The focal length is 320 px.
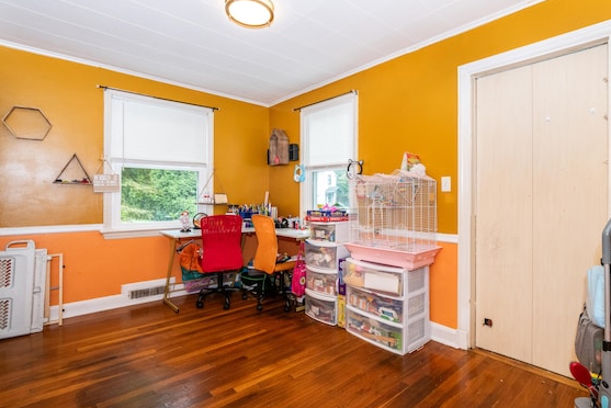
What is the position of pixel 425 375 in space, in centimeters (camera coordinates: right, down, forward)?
(82, 118, 218)

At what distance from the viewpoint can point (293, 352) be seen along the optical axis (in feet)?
8.17

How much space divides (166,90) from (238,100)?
986mm

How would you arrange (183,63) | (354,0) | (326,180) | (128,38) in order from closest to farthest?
(354,0) < (128,38) < (183,63) < (326,180)

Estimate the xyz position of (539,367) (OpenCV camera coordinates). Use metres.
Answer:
(1.67, 1.17, 2.27)

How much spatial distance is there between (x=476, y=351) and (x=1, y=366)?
3535mm

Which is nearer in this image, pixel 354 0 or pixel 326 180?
pixel 354 0

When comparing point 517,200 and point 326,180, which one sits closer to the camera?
point 517,200

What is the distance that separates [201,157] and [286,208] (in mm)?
1338

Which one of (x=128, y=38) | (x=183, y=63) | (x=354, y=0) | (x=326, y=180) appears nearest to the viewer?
(x=354, y=0)

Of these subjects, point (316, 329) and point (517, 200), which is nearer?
point (517, 200)

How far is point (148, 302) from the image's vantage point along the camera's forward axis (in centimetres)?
367

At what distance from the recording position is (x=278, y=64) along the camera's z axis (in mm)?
3369

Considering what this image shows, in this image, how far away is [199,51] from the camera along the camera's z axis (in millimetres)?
3069

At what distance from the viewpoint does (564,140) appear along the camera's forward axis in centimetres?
216

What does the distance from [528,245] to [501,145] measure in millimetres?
775

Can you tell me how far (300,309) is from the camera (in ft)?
11.2

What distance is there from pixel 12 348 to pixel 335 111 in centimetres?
376

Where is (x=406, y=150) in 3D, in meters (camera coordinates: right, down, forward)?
(0.96, -0.50, 2.99)

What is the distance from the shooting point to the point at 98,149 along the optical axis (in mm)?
3396

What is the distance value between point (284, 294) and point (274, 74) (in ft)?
8.34

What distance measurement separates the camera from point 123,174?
3588 millimetres

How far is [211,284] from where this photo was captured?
13.6ft
